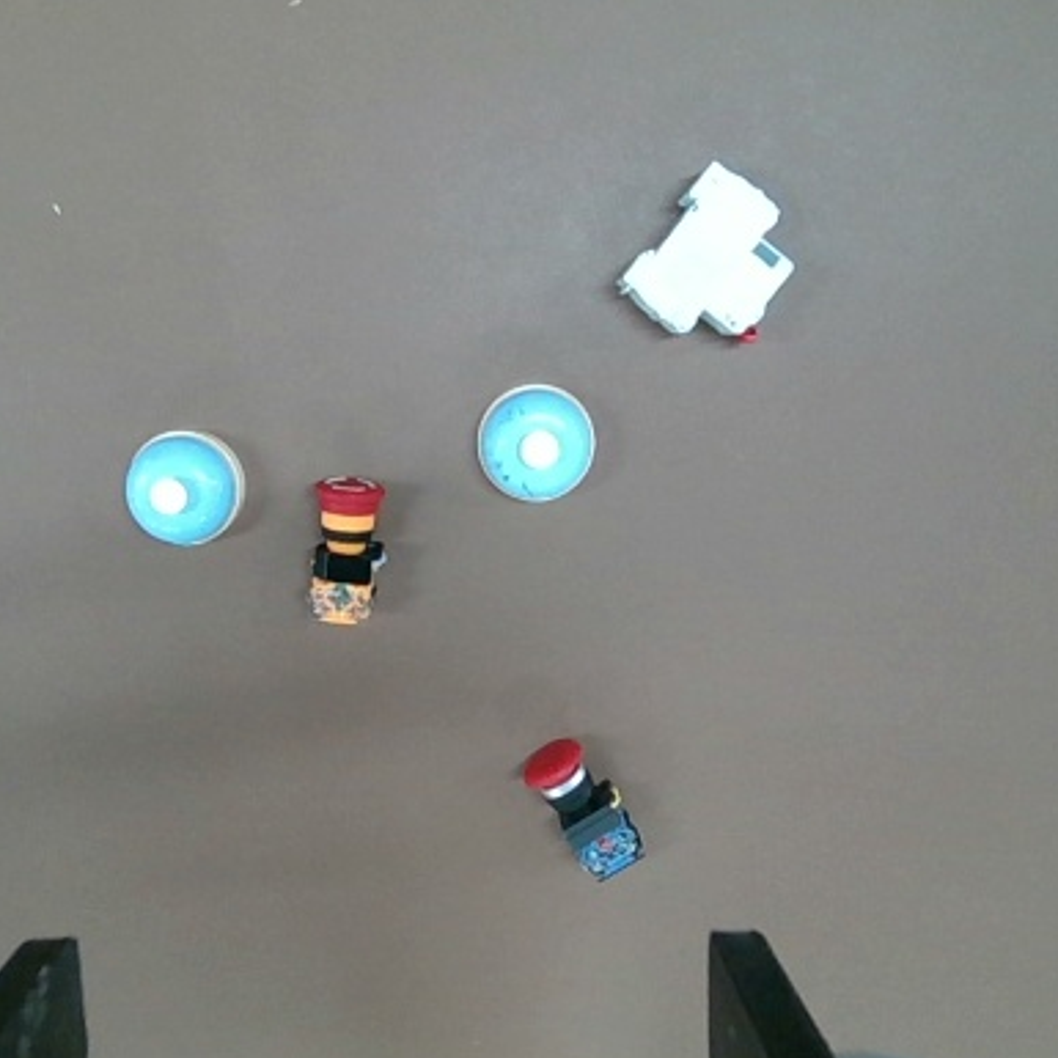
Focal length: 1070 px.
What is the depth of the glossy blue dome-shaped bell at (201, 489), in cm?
55.3
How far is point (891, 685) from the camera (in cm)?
61.5
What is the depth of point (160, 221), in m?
0.573
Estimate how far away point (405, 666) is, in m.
0.620
